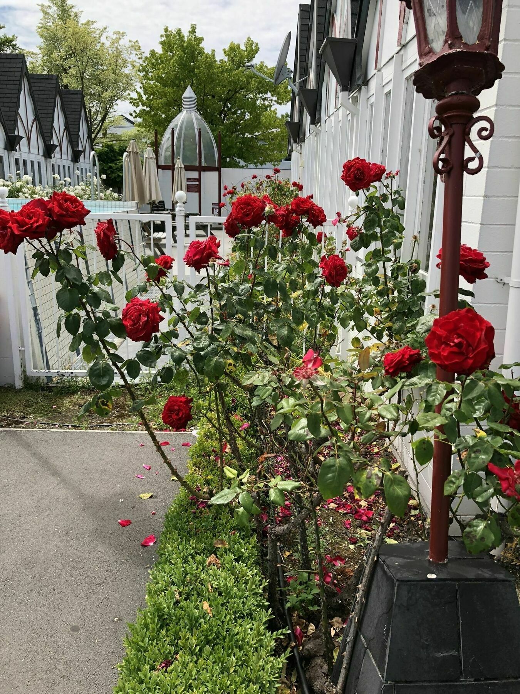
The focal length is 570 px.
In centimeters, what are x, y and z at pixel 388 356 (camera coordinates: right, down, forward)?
(39, 3, 176)

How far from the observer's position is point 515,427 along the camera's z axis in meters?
1.71

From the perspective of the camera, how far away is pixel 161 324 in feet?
27.0

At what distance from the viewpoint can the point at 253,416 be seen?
3.49m

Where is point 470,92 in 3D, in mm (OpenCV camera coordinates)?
(555, -672, 1509)

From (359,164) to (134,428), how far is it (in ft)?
10.7

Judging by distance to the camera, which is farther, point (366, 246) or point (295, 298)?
point (295, 298)

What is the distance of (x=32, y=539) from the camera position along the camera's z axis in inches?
132

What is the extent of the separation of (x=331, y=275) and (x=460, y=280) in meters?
0.67

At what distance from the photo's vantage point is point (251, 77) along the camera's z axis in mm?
33531

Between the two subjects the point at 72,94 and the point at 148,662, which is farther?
the point at 72,94

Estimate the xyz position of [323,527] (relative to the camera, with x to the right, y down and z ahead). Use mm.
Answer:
(390, 1101, 3492)

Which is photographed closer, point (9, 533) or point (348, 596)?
point (348, 596)

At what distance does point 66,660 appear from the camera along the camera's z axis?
8.07 ft

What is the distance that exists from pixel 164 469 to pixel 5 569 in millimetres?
1393

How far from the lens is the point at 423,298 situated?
11.0ft

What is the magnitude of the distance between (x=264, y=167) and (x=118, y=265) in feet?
136

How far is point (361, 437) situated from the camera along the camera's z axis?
8.86 ft

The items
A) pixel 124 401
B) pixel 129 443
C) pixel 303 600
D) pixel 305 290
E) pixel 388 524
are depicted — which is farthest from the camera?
pixel 124 401

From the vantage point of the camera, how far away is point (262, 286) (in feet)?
10.2

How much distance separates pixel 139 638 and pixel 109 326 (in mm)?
1288

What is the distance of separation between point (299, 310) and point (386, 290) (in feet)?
2.24

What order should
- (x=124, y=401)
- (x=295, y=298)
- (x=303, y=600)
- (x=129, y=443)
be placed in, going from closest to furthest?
1. (x=303, y=600)
2. (x=295, y=298)
3. (x=129, y=443)
4. (x=124, y=401)
